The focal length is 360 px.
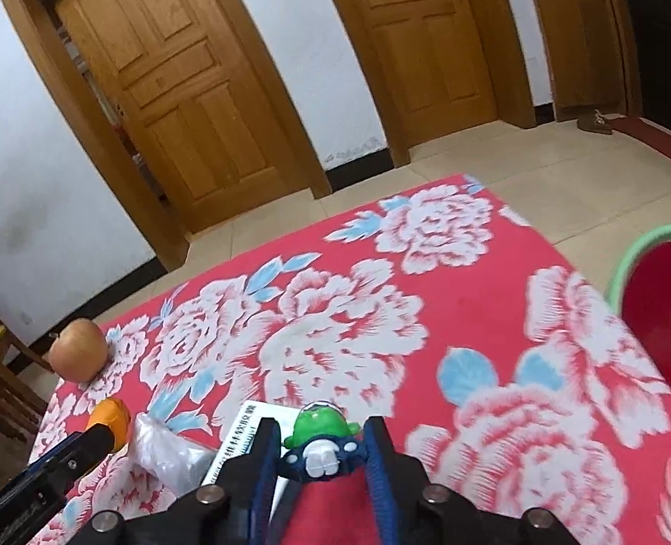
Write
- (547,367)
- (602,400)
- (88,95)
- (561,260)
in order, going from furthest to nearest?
(88,95) → (561,260) → (547,367) → (602,400)

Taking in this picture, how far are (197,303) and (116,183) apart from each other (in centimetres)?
157.1

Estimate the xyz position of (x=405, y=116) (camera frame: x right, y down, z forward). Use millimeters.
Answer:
(400, -910, 1890)

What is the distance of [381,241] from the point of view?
31.0cm

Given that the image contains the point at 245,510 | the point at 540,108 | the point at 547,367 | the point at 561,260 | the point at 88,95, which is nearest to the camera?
the point at 245,510

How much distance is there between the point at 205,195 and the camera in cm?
195.8

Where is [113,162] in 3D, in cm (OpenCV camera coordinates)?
(-106.7, -59.3, 145.9)

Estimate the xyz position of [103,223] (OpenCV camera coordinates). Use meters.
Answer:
(-1.205, -0.314, 1.584)

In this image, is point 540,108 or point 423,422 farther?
point 540,108

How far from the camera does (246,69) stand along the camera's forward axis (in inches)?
60.81

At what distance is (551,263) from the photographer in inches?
8.75

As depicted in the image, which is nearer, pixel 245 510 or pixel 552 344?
pixel 245 510

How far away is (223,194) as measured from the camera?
6.424 feet

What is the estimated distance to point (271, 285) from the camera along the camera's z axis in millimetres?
315

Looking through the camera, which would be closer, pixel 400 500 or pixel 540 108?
pixel 400 500

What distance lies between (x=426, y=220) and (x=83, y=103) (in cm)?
182.4

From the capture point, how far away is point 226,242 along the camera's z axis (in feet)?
5.96

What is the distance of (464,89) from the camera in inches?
73.66

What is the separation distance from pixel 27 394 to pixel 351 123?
2.08 metres

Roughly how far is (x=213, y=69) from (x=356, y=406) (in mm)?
1879

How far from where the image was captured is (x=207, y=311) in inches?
12.66

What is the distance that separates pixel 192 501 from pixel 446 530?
0.185 feet

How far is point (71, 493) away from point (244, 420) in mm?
198
